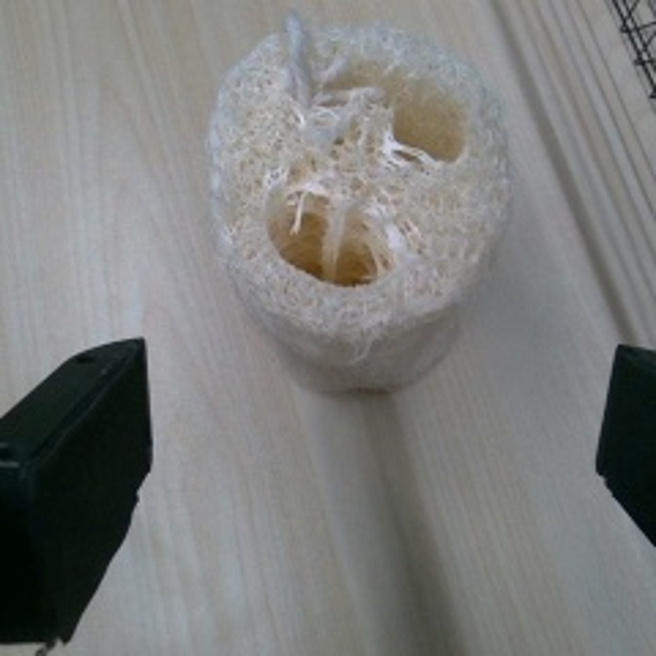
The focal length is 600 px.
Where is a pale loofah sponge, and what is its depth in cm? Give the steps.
Location: (359, 138)
Edge pixels: (211, 202), (507, 202)
Size in pixels = 507 - 211 = 296 px
Real size ≈ 5.5 cm
Depth = focal length × real size / size in pixels = 600 × 5.5 / 296 = 11.1 cm
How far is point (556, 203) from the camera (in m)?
0.189
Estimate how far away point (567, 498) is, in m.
0.170
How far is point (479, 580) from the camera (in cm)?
16.8
